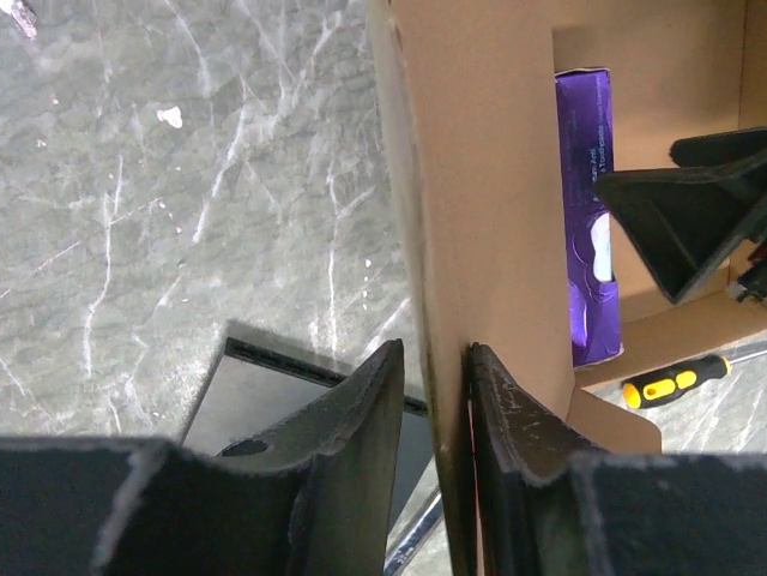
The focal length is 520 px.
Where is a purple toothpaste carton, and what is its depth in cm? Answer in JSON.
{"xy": [581, 84], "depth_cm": 28.7}
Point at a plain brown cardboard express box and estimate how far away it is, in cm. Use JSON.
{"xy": [705, 59], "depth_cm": 36.0}
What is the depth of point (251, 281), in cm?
31.7
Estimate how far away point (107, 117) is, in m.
0.267
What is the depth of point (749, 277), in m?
0.241
